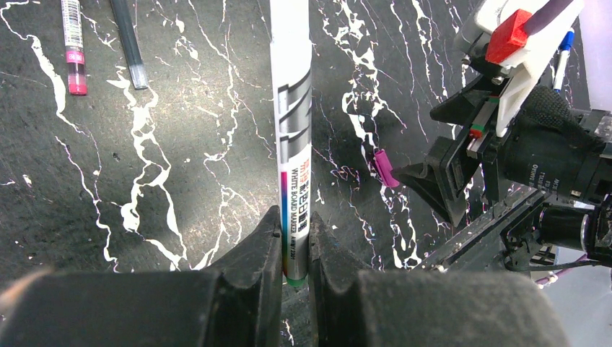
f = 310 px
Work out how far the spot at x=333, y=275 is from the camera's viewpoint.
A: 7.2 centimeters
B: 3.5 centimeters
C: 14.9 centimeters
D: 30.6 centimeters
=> A
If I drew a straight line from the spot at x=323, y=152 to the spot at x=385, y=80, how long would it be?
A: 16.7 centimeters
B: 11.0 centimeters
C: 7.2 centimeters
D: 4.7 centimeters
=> B
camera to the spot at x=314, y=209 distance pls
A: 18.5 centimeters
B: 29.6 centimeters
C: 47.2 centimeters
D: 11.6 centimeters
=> B
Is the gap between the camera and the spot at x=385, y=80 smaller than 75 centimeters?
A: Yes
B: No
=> A
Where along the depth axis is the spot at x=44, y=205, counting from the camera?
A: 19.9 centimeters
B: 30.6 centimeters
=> A
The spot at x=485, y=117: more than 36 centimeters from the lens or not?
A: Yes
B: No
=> B
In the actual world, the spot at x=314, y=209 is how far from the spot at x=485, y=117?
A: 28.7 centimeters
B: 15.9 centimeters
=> B
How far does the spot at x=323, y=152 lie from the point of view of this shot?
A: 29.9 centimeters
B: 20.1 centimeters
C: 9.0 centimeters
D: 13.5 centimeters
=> A
